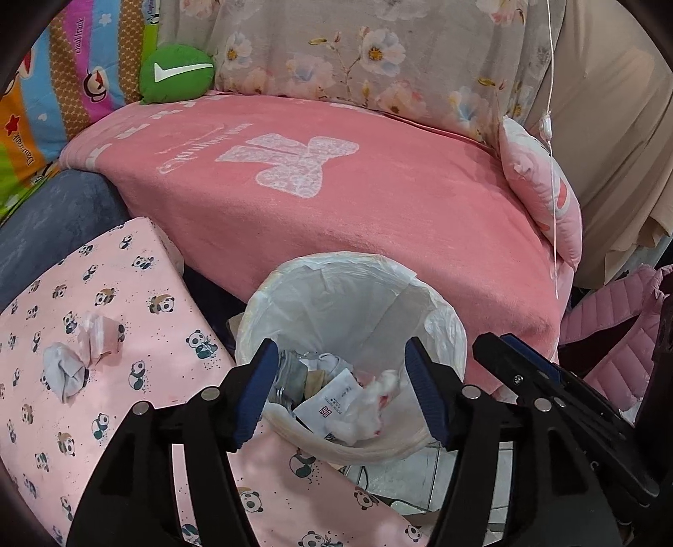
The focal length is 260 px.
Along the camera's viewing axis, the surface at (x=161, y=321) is 23.4 cm out.
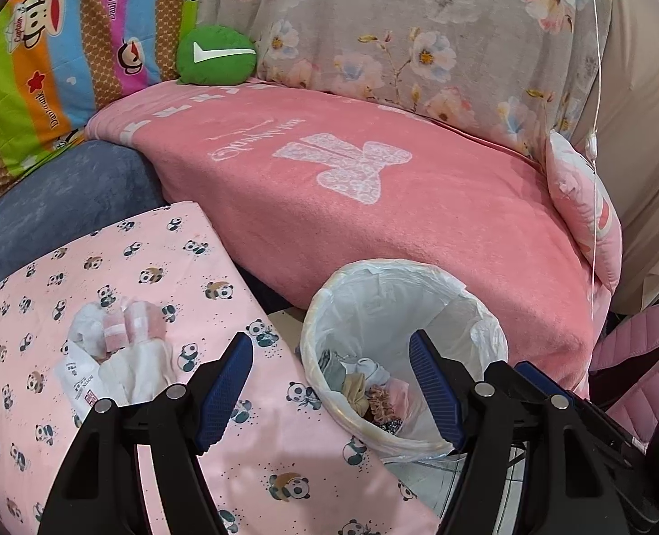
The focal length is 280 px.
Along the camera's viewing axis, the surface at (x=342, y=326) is 41.5 cm out.
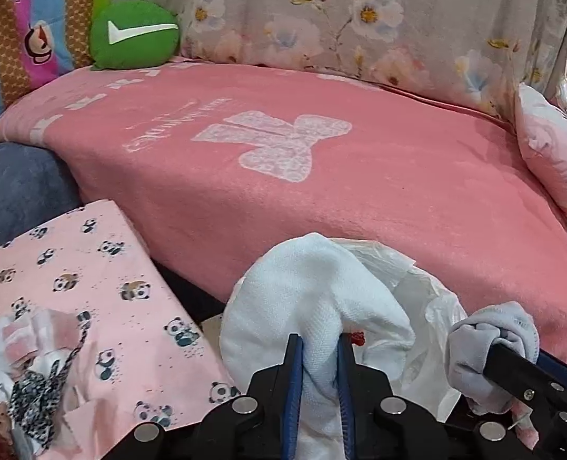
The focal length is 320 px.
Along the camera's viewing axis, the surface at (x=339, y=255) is 13.5 cm out.
